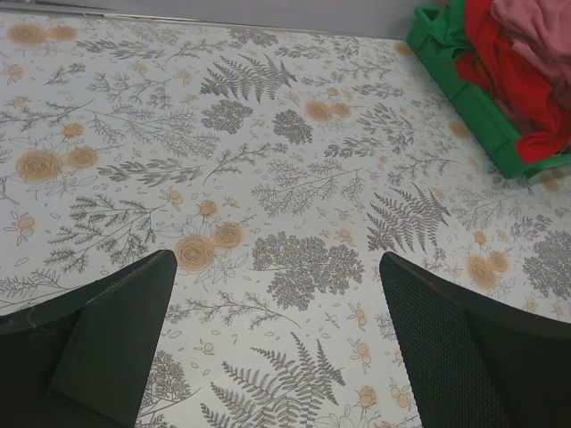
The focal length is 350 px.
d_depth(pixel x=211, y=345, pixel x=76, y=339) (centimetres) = 23.9
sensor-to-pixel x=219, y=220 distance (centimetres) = 38.2
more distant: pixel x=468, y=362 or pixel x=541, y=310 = pixel x=541, y=310
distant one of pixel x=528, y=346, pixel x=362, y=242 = pixel x=362, y=242
